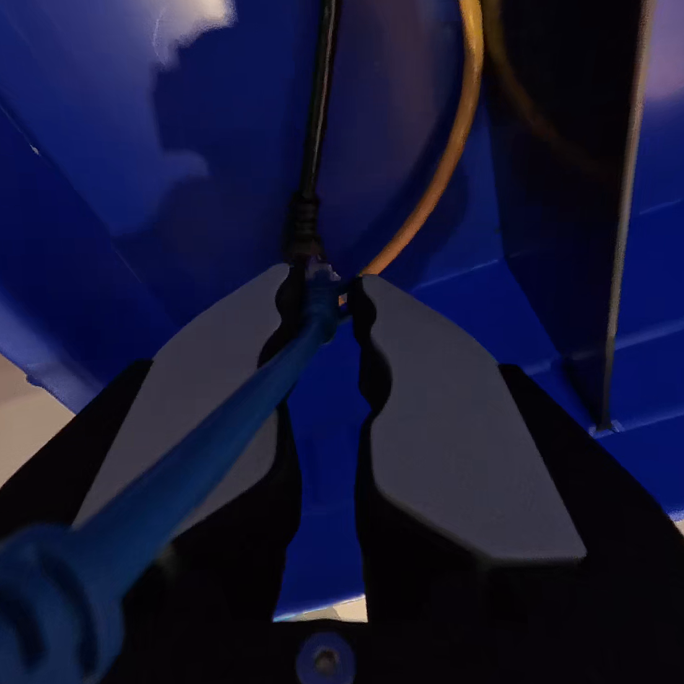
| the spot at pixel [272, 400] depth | 8.3 centimeters |
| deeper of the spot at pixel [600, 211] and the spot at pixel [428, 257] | The spot at pixel [428, 257] |
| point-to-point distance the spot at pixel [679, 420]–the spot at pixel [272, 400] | 12.5 centimeters |
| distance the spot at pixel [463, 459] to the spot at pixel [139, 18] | 12.9 centimeters |
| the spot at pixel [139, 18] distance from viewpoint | 12.1 centimeters |
